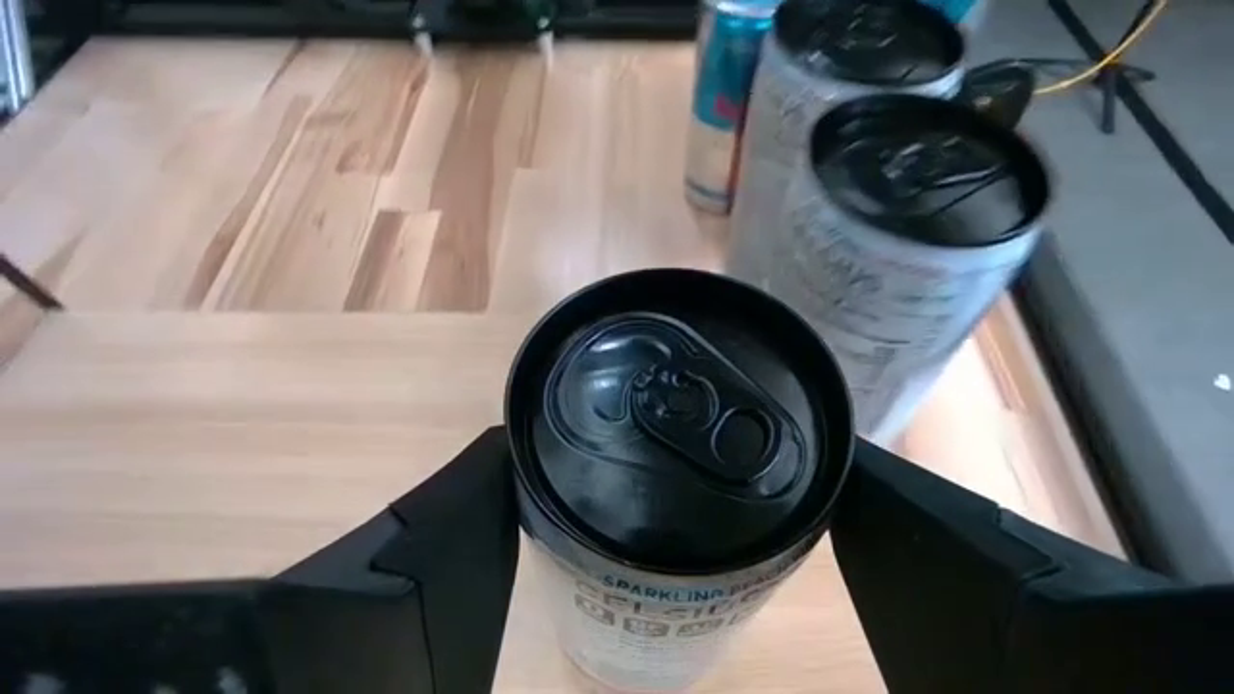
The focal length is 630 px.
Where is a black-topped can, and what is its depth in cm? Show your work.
Location: (679, 415)
Edges: (520, 500), (848, 454)
Apparent size = √((848 − 520)² + (500 − 454)²) = 331 px
Physical size ≈ 4.9 cm
Depth = focal length × physical size / apparent size = 630 × 4.9 / 331 = 9.3 cm
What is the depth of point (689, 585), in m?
0.085
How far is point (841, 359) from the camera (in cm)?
16.2
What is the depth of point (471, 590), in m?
0.072
